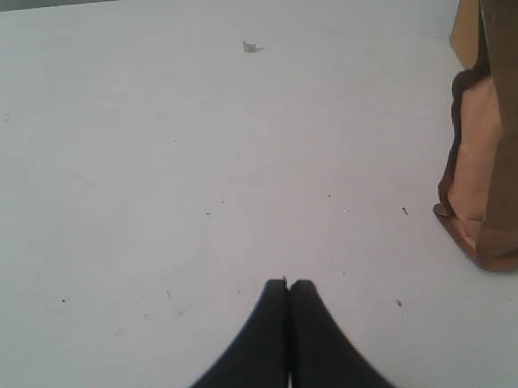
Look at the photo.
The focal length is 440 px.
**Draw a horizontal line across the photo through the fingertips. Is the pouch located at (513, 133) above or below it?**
above

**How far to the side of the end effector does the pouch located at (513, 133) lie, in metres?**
right: 0.11 metres

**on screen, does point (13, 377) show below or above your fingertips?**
below

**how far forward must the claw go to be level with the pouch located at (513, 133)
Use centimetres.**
roughly 11 centimetres

